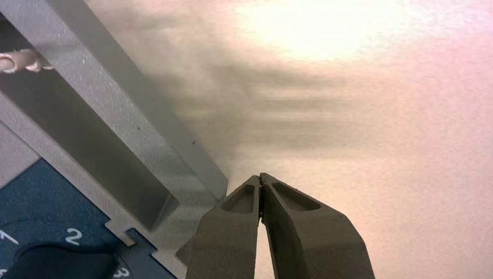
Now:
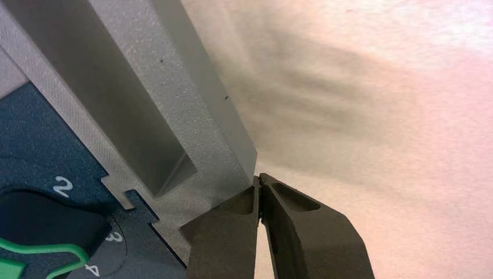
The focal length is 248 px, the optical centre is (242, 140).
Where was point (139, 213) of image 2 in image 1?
moved
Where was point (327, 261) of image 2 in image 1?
on the gripper
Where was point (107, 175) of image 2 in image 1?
moved
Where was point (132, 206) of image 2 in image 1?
moved
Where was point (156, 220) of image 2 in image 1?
moved
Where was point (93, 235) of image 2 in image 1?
moved
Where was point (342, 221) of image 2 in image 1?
on the gripper
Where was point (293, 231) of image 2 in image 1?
on the gripper
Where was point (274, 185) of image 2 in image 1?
on the gripper
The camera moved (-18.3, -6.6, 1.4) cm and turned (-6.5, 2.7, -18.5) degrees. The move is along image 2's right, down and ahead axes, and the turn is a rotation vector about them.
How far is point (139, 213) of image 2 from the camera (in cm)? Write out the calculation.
Same point in image 1: it moved, so can't triangulate
Estimated depth ≈ 11.8 cm
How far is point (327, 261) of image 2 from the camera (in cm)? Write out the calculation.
Same point in image 1: it moves with the camera, so can't triangulate
Estimated depth ≈ 7.0 cm
